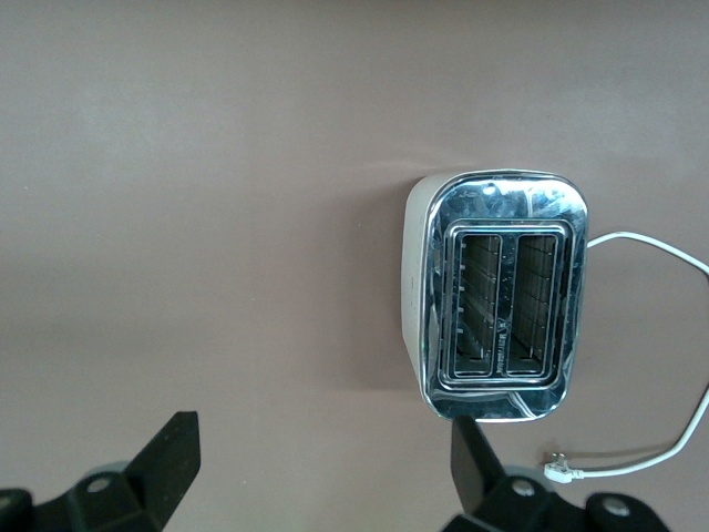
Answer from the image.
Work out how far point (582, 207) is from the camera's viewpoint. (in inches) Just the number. 15.3
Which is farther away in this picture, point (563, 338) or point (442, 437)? point (442, 437)
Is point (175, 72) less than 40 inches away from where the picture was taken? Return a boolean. True
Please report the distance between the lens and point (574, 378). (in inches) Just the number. 24.4
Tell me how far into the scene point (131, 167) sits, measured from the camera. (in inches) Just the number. 21.6
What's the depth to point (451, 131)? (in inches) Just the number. 21.5
